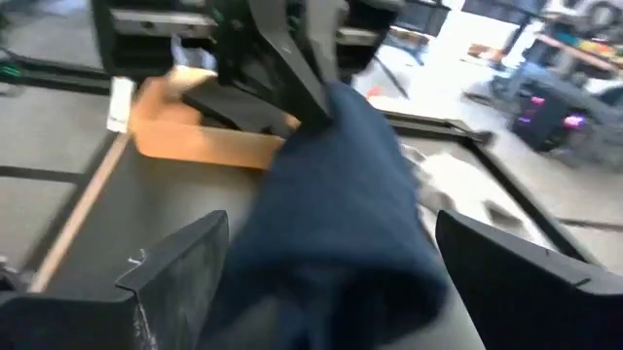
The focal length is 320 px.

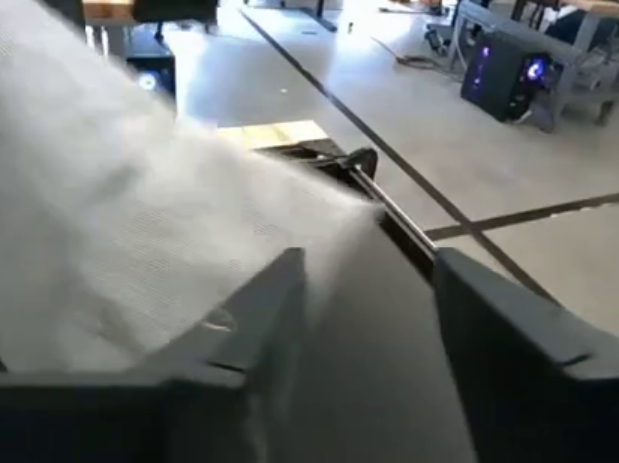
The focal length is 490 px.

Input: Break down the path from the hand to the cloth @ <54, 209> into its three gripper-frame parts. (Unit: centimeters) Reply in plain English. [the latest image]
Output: Expressed in the hand's own frame, the displacement to the cloth @ <54, 209> is 9.1 cm to the left, 0.1 cm up and 3.3 cm forward.
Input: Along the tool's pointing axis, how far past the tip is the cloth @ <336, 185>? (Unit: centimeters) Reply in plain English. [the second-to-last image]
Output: Moving straight along its axis, the tool tip reaches the level of the cloth @ <336, 185> after 2.9 cm.
